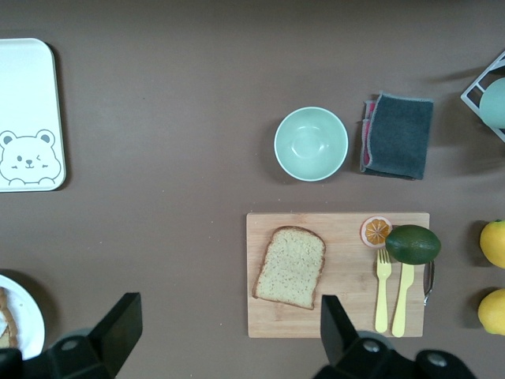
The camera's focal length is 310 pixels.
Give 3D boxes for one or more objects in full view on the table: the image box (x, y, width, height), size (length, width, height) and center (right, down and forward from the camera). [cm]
- folded dark teal cloth: [361, 92, 72, 88], [13.9, 11.5, 3.5], [24.9, -9.2, 52.7] cm
- mint green bowl: [274, 107, 74, 75], [11.9, 11.6, 4.9], [9.7, -7.6, 52.6] cm

